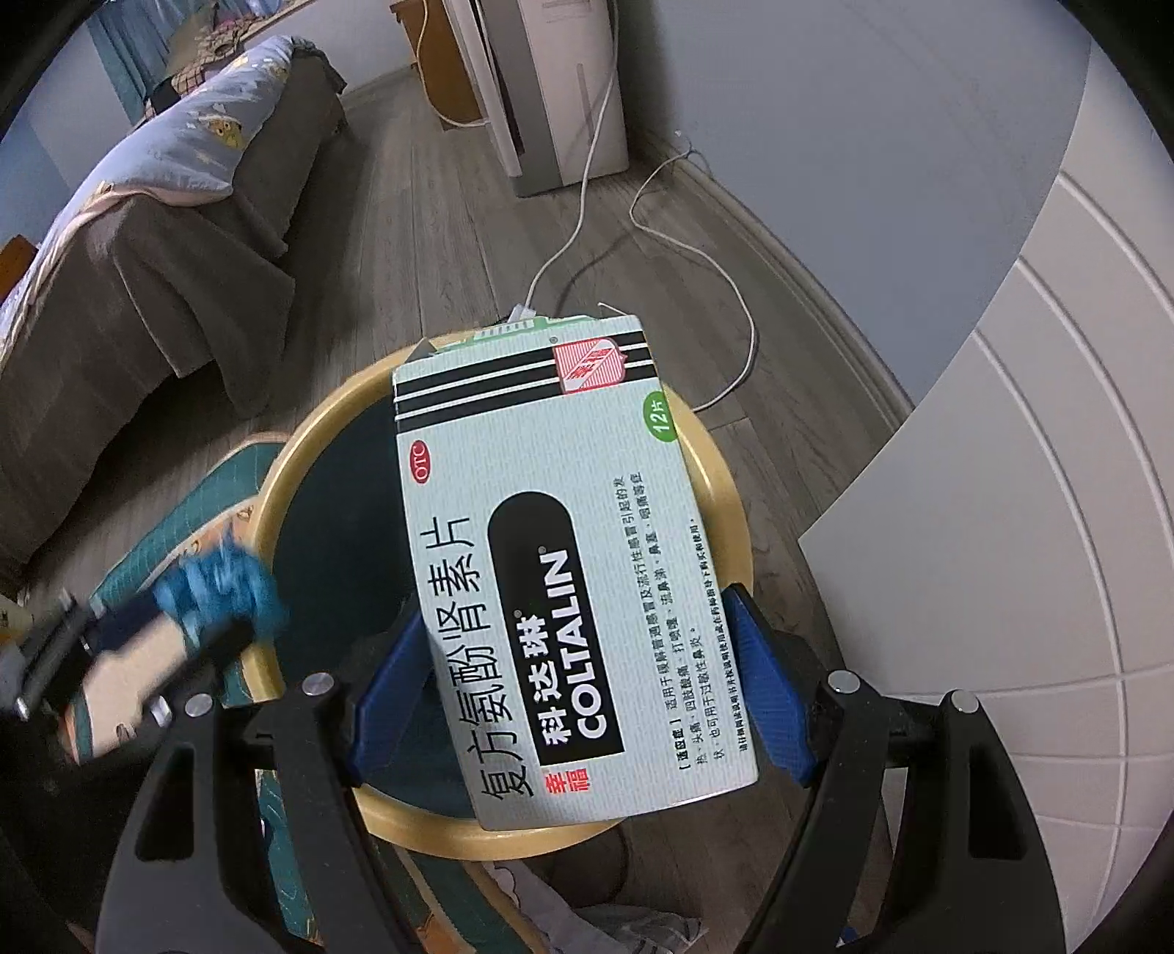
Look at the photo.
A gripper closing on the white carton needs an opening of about 3 inches.
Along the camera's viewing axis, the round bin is 10 inches out.
